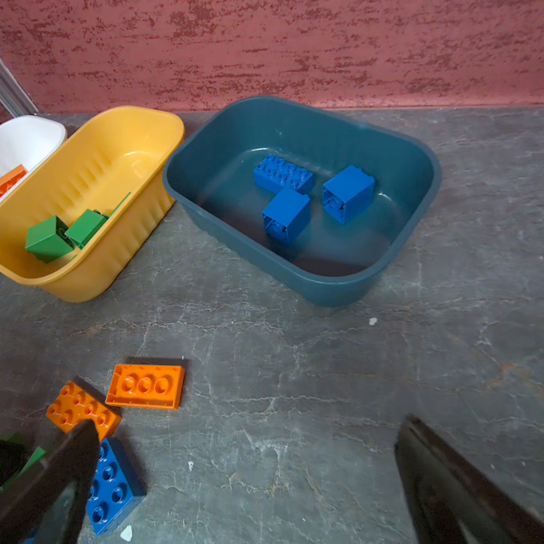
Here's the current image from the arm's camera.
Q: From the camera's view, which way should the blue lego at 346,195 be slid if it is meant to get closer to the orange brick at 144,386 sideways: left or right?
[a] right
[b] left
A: [b] left
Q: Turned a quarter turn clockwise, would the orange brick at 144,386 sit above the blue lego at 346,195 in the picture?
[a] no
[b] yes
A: [b] yes
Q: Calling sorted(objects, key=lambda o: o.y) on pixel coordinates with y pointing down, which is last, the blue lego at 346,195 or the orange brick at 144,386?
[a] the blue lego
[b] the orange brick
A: [b] the orange brick
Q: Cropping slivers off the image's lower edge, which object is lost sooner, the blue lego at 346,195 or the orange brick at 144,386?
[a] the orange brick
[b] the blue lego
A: [a] the orange brick
